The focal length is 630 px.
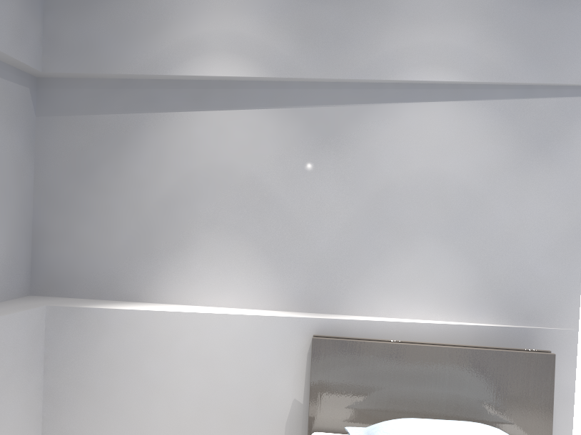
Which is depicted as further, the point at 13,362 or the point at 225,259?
the point at 225,259

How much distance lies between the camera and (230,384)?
113 inches

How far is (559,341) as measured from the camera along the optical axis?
290 centimetres

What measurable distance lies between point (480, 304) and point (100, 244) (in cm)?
185

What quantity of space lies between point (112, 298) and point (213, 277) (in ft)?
1.73

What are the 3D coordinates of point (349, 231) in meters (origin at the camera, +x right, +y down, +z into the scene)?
(0.28, 0.07, 3.00)

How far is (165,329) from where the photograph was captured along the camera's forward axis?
2.86 meters

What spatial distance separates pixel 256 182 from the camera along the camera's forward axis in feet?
9.99

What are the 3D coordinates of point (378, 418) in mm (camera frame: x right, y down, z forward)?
(384, 876, 2750)

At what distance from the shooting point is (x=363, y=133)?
3.00m

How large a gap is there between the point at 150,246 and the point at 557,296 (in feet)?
6.31

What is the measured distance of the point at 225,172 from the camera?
10.0ft

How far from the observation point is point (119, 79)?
3114 mm

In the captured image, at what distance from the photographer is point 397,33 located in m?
2.93

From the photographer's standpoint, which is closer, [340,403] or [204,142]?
[340,403]

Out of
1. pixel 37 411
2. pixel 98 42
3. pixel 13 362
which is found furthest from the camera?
pixel 98 42

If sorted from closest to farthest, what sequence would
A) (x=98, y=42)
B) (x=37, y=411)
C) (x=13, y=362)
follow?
(x=13, y=362)
(x=37, y=411)
(x=98, y=42)

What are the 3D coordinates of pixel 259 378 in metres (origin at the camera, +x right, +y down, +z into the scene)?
(-0.14, 0.74, 2.87)

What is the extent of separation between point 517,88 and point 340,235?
1.04 meters

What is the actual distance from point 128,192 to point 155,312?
637 millimetres

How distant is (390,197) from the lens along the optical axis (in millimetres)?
2986

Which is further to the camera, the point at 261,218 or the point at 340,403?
the point at 261,218

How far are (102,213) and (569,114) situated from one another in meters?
2.25
